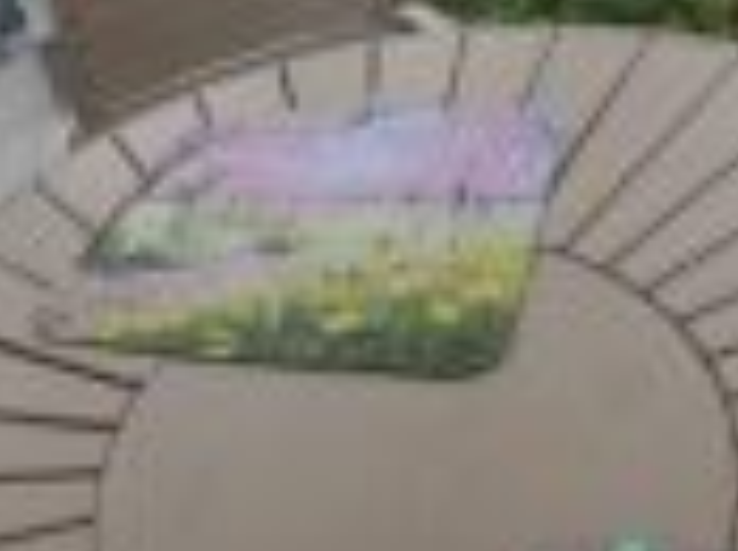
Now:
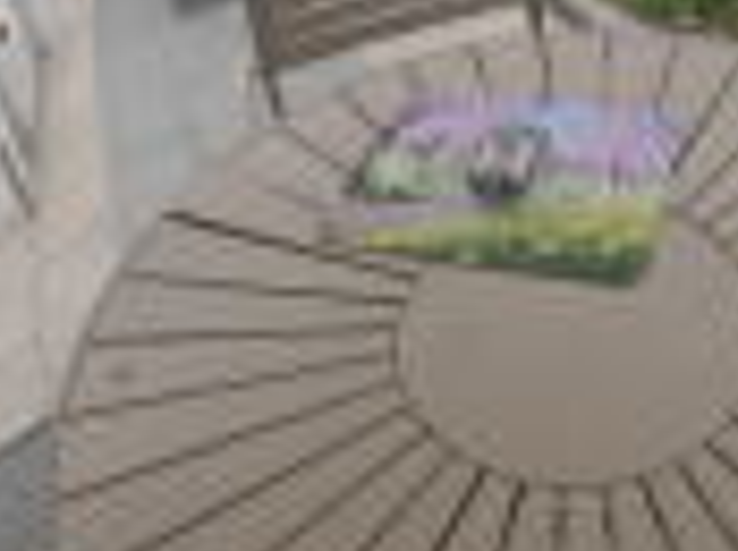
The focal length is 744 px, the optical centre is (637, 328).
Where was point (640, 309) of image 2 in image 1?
[498, 412]
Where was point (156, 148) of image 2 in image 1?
hidden
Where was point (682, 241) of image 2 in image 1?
[571, 290]
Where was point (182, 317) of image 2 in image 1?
out of view
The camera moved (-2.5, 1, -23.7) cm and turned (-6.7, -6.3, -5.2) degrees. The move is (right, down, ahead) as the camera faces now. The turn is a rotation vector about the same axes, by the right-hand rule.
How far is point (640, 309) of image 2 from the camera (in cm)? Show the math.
Match in image 1: (498, 412)
Lens distortion: small
Without the rotation = (498, 412) rotated by (6.7, 6.3, 5.2) degrees = (579, 315)
Shift in x = 579 − 640 = -61 px
Pixels from centre = 579 − 637 = -58 px
Depth = (focal length × move right − pixels from centre × move ahead) / shift = (744 × (-2.5) − (-58) × (-23.7)) / (-61) = (-1860 − 1374.6) / (-61) = -3234.6 / (-61) = 53.0 cm
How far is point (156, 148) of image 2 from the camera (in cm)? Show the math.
Match in image 1: hidden, so can't triangulate
Depth by eye ≈ 198.8 cm
